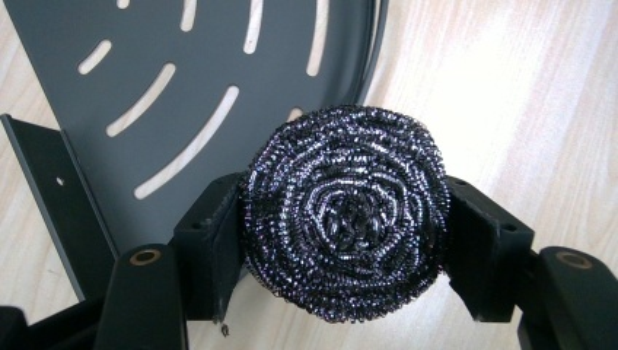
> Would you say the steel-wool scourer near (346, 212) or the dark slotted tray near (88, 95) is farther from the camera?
The dark slotted tray.
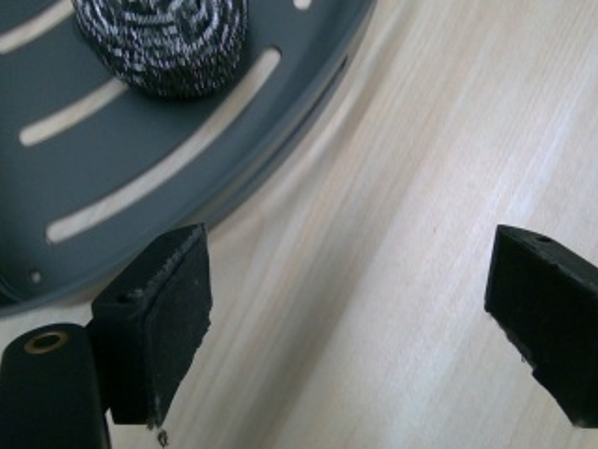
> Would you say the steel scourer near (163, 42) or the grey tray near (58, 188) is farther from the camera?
The grey tray.
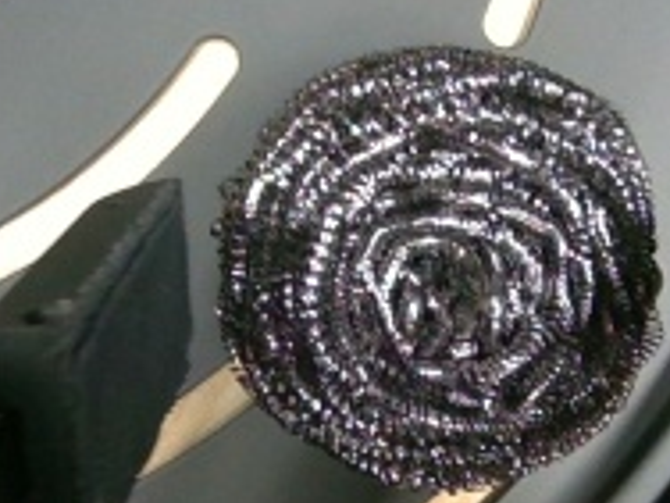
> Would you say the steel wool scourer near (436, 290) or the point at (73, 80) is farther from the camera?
The point at (73, 80).
